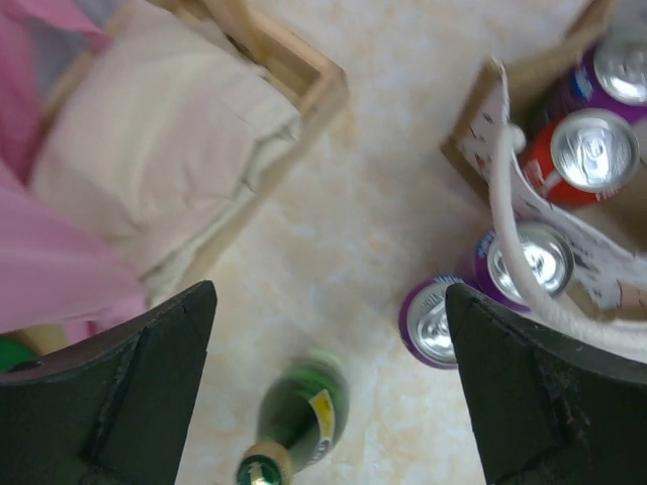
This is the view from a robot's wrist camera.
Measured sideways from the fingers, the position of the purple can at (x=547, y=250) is 14.1 cm to the right.
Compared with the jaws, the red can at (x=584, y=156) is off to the right.
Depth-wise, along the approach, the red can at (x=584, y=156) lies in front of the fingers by 13.0 cm.
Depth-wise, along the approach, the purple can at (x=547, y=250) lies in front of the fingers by 8.1 cm.
